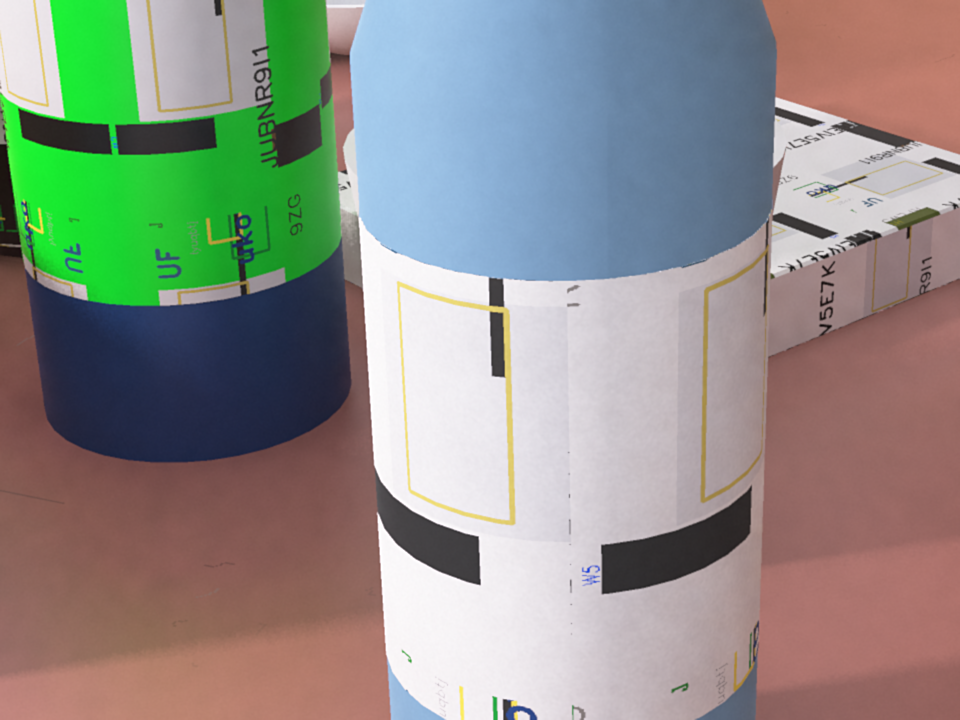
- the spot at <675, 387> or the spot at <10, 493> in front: The spot at <675, 387>.
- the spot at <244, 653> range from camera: 39.6 centimetres.
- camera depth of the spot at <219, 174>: 44.1 centimetres.
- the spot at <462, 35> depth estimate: 25.9 centimetres.
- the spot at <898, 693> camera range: 37.6 centimetres.
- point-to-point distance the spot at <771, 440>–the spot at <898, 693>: 10.2 centimetres.
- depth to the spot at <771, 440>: 46.8 centimetres.
